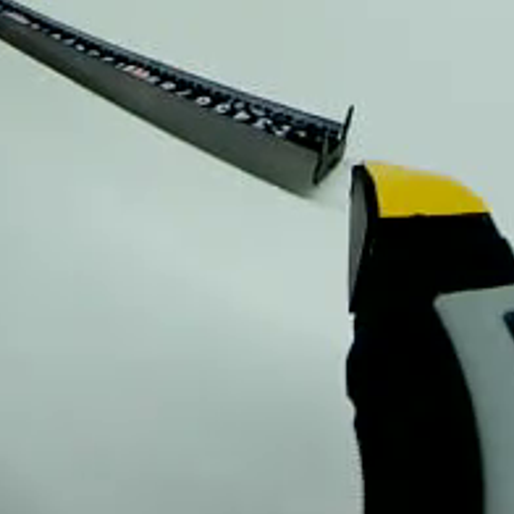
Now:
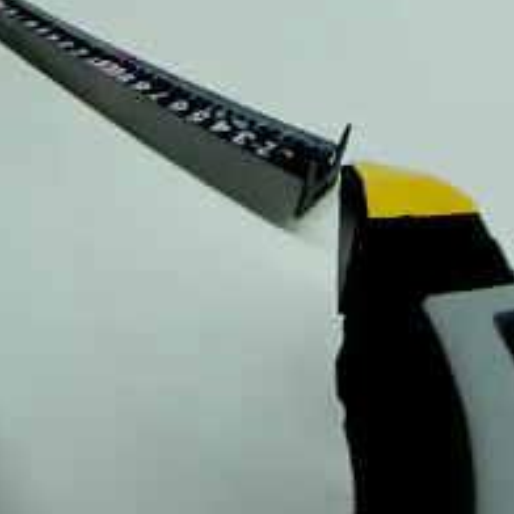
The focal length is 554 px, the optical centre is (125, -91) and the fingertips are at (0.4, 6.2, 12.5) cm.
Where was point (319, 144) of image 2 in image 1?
[327, 124]
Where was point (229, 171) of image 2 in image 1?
[248, 151]
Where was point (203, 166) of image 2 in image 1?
[223, 148]
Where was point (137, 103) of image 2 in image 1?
[163, 100]
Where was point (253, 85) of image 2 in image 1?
[262, 80]
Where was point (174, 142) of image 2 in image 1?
[196, 130]
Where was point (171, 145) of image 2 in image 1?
[193, 132]
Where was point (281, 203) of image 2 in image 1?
[299, 173]
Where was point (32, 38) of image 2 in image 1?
[56, 48]
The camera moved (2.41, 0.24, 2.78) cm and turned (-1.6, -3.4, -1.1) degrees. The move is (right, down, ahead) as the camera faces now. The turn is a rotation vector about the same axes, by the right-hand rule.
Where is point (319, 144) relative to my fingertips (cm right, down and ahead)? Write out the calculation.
Match in image 1: (327, 124)
Lens distortion: too large to triangulate
Estimated depth ~ 15.7 cm
Right of the camera ~ 6.2 cm
Down from the camera ~ 7.5 cm
Offset = (right, down, depth) - fingertips = (6.2, 7.5, 15.7) - (0.4, 6.2, 12.5) = (5.8, 1.3, 3.2) cm
Is that point where the fingertips would close? no
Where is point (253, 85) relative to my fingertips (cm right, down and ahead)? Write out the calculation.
Match in image 1: (262, 80)
Lens distortion: significant, but it mostly cancels in the depth
Without the rotation = (262, 80) rotated by (1.6, 3.4, 1.1) degrees = (293, 69)
Disparity in x = 293 - 253 = 40 px
Pixels from centre = 293 - 125 = 168 px
Depth = (focal length * move right - pixels from centre * move ahead) / disparity = (554 * 2.41 - 168 * 2.78) / 40 = (1335.14 - 467.04) / 40 = 868.1 / 40 = 21.7 cm
Right of the camera ~ 5.3 cm
Down from the camera ~ 7.3 cm
Offset = (right, down, depth) - fingertips = (5.3, 7.3, 21.7) - (0.4, 6.2, 12.5) = (4.9, 1.1, 9.2) cm
Is that point where the fingertips would close? no
